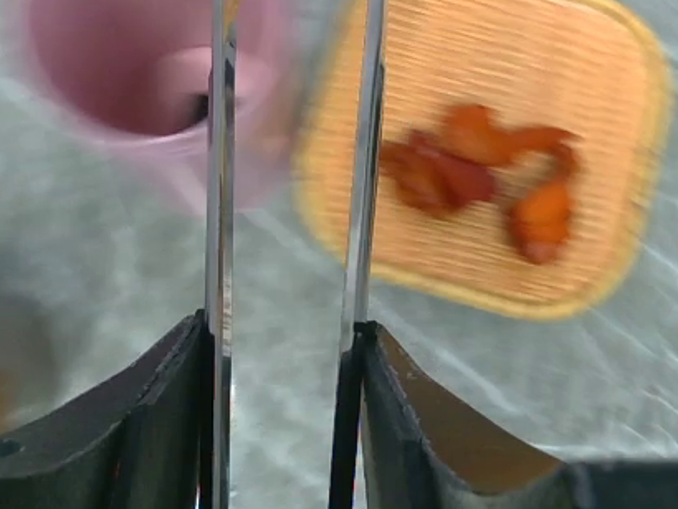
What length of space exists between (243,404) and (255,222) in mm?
108

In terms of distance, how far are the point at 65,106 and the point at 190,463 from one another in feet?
0.610

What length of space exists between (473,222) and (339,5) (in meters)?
0.159

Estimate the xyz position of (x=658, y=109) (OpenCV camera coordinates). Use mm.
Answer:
(187, -84, 383)

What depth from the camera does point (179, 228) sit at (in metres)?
0.387

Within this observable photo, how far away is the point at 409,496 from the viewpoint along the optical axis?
69mm

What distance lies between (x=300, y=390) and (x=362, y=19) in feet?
0.732

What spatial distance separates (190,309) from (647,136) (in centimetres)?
28.7

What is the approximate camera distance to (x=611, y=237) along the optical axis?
378 mm

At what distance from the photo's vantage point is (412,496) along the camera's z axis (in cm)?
6.8

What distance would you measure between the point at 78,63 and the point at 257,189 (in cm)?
12.6

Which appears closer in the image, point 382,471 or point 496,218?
point 382,471

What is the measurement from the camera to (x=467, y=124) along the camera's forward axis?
379mm

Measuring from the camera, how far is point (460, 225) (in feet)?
1.256

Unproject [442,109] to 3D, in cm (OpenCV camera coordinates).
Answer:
(6.2, -8.7, 39.3)

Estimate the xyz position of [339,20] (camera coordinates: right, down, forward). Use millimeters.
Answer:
(0, -139, 384)

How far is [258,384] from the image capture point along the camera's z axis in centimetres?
38.0

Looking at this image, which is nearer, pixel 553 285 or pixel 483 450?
pixel 483 450

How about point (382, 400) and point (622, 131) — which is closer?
point (382, 400)

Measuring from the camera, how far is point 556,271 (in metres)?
0.377

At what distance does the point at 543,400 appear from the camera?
0.386 meters

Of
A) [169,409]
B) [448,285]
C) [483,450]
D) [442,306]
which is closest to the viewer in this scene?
[483,450]

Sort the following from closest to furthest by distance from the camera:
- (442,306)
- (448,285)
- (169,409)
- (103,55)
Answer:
(169,409) < (103,55) < (448,285) < (442,306)
